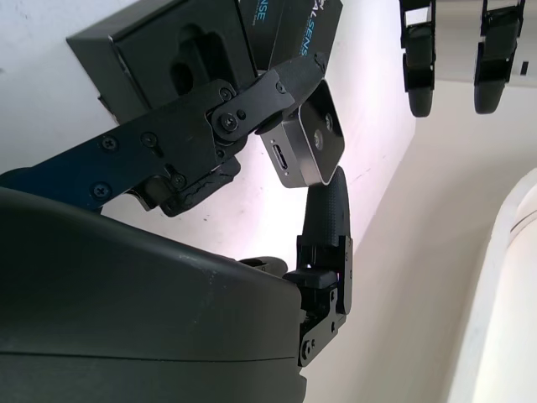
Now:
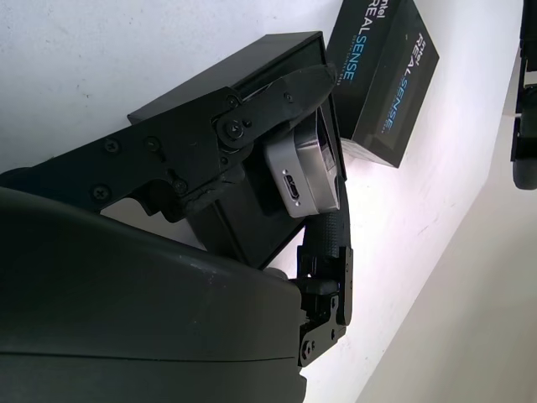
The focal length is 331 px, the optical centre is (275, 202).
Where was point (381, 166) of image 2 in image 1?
hidden
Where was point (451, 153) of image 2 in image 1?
[373, 78]
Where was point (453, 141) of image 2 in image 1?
[374, 67]
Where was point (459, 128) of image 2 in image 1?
[378, 54]
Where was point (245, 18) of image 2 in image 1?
out of view
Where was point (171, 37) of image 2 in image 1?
out of view
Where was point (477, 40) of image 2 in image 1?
out of view
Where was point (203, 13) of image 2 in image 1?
out of view
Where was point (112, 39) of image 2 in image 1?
out of view
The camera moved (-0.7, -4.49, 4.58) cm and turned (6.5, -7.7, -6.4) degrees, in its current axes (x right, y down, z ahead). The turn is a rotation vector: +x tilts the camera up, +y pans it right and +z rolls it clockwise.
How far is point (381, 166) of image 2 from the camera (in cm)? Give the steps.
Match in image 1: hidden, so can't triangulate
Estimated depth ≈ 30.7 cm
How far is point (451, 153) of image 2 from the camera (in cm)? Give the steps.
Match in image 1: (373, 78)
Lens distortion: small
With the camera's turn undone = (373, 78) rotated by (-6.5, 7.7, 6.4) degrees = (431, 128)
Shift in y = 128 - 153 = -25 px
Pixels from centre = 128 - 202 = -74 px
Depth = (focal length * move down - pixels from centre * move ahead) / shift = (331 * (-4.49) - (-74) * 4.58) / (-25) = (-1486.19 - (-338.92)) / (-25) = -1147.27 / (-25) = 45.9 cm
